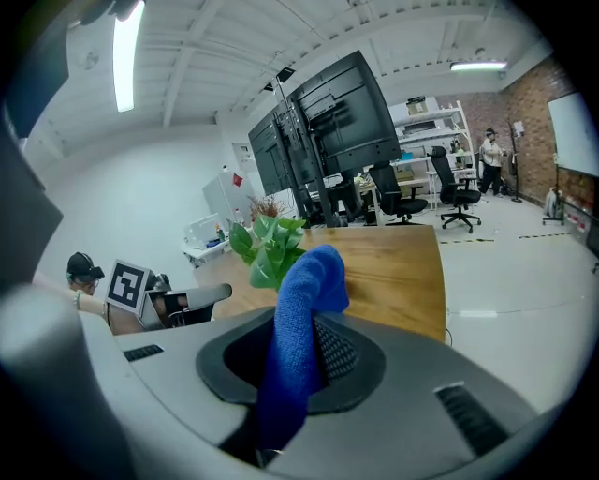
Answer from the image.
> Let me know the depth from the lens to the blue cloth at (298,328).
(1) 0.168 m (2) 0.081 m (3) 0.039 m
(2)
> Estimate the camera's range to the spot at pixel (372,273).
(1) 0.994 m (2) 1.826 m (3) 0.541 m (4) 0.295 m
(4)
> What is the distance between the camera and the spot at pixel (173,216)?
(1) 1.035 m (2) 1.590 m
(2)
